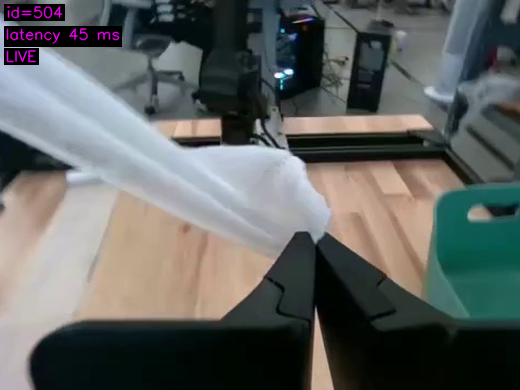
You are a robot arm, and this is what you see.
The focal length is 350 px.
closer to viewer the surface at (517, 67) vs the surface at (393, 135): surface at (393, 135)
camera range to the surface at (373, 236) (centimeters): 45.6
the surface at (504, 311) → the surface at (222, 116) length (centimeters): 45.7
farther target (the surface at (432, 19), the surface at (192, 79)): surface at (432, 19)
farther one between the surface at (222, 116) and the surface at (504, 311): surface at (222, 116)
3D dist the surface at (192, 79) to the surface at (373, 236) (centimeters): 256.4
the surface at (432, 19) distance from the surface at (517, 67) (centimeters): 364.1
